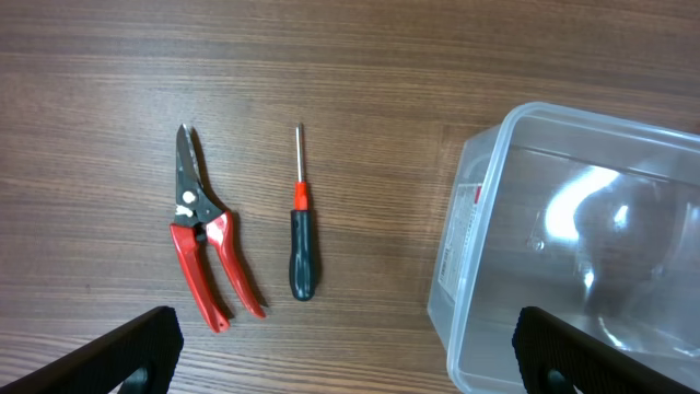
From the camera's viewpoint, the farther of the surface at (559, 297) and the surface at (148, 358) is the surface at (559, 297).
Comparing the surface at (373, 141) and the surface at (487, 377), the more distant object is the surface at (373, 141).
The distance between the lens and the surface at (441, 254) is 30.8 centimeters.
